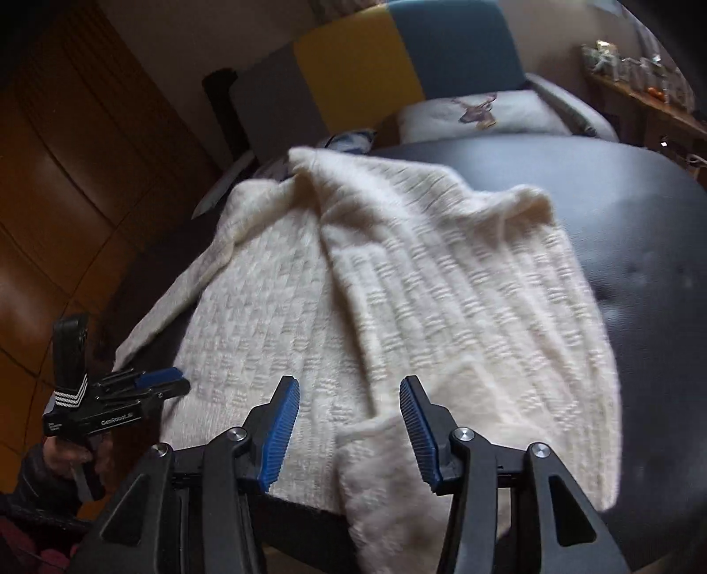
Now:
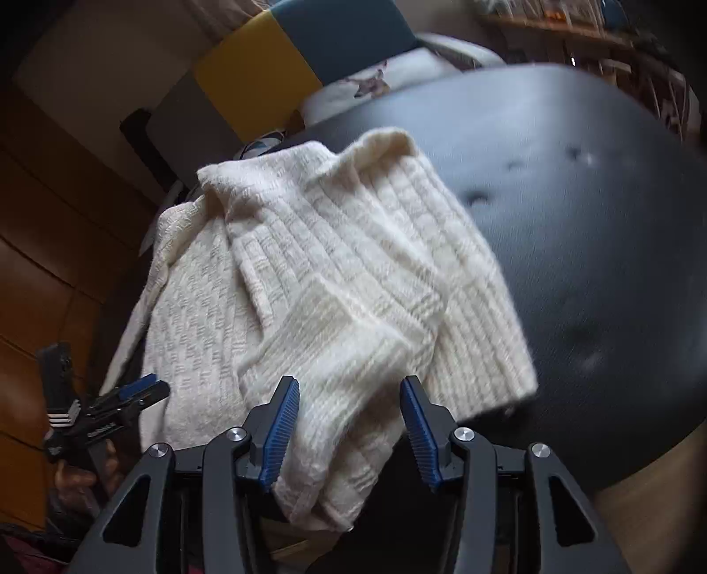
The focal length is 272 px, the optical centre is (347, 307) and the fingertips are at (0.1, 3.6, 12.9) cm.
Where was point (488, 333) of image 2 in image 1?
[599, 450]
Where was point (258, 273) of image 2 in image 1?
[370, 308]
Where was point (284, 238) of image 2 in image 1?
[408, 274]
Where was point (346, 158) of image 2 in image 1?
[497, 208]
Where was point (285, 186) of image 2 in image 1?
[408, 207]
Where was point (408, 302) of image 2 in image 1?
[557, 410]
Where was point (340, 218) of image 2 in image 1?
[481, 277]
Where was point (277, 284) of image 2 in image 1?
[395, 330]
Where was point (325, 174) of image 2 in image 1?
[469, 217]
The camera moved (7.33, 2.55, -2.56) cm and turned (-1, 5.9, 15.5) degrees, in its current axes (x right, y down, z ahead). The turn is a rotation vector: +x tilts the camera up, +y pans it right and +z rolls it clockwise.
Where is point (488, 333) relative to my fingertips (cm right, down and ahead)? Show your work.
Match in image 1: (599, 450)
Lens distortion: too large to triangulate
Depth ≈ 13.1 cm
Right of the camera ≈ 7.5 cm
Down from the camera ≈ 1.3 cm
From the fingertips = (right, down, depth) - fingertips = (7.5, 1.3, 13.1) - (0.1, 3.6, 12.9) = (7.4, -2.3, 0.2) cm
Between the fingers? no
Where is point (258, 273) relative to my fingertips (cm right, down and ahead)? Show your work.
Match in image 1: (370, 308)
Lens distortion: small
Without the rotation = (370, 308) rotated by (1, -5.9, -15.5) degrees = (341, 301)
Shift in x = 341 - 258 = 83 px
Pixels from centre = 341 - 347 = -6 px
Depth = (focal length * move right - pixels from centre * move ahead) / shift = (272 * 7.33 - (-6) * (-2.56)) / 83 = (1993.76 - 15.36) / 83 = 1978.4 / 83 = 23.8 cm
Right of the camera ≈ -8.1 cm
Down from the camera ≈ -3.1 cm
From the fingertips = (right, down, depth) - fingertips = (-8.1, -3.1, 23.8) - (0.1, 3.6, 12.9) = (-8.2, -6.7, 10.9) cm
Between the fingers? no
